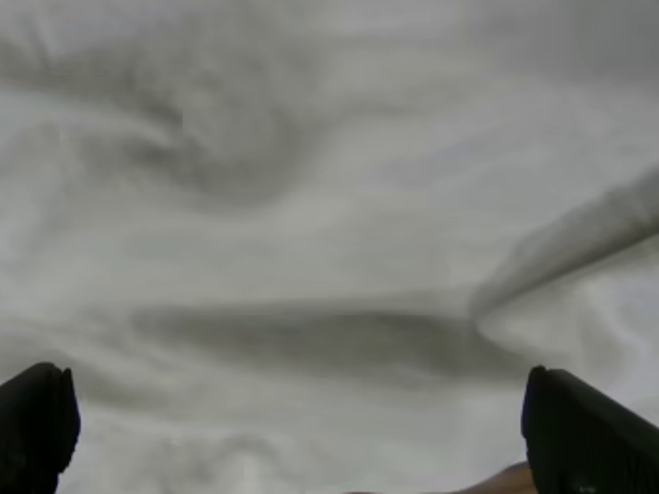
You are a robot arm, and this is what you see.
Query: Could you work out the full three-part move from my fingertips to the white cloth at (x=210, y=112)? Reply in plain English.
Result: Estimate: 2.5 cm to the left, 1.3 cm up and 9.1 cm forward.
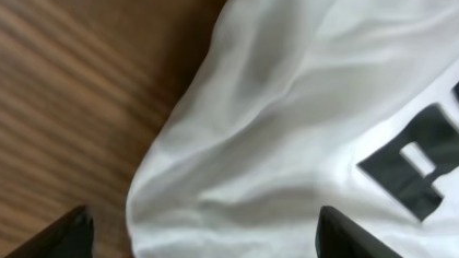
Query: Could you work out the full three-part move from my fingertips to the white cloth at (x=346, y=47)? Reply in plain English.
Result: Estimate: 5.7 cm to the right, 2.8 cm up and 6.7 cm forward.
